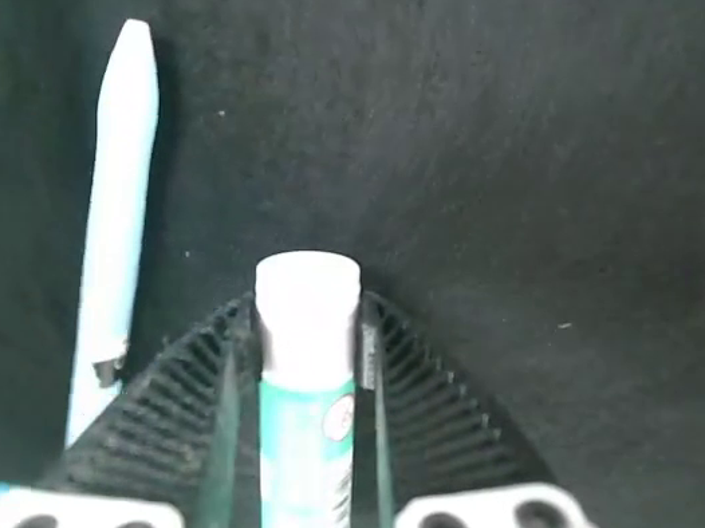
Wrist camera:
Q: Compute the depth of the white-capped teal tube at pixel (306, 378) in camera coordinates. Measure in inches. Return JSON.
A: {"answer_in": 4.9}
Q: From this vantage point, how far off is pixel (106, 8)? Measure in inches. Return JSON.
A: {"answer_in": 4.7}
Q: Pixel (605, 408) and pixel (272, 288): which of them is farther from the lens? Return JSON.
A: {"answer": "pixel (605, 408)"}
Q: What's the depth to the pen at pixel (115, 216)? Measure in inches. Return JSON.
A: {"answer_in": 5.0}
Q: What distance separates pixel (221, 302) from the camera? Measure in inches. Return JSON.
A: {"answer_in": 5.7}
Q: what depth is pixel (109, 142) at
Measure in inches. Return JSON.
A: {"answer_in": 4.9}
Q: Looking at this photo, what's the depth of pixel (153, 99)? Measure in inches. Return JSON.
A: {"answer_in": 4.8}
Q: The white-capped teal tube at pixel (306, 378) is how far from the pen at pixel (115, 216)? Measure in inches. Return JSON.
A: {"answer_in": 2.1}
